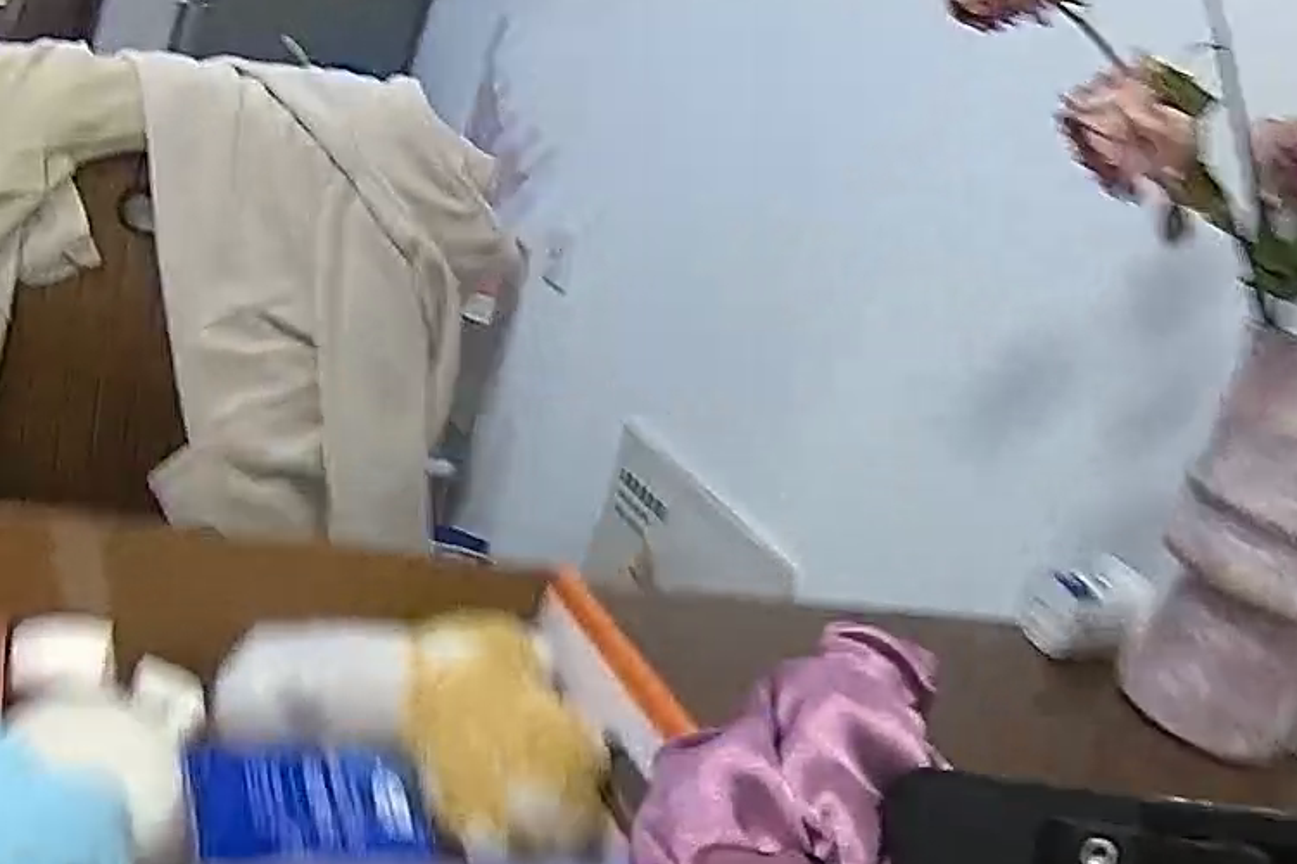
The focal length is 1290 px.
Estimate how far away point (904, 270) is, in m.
1.16
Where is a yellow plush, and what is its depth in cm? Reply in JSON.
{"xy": [506, 757], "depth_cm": 38.8}
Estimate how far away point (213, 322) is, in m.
0.95
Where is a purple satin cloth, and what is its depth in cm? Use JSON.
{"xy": [727, 813], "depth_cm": 16.1}
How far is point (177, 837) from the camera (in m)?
0.32
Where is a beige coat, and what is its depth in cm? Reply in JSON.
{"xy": [325, 227], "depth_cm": 97.9}
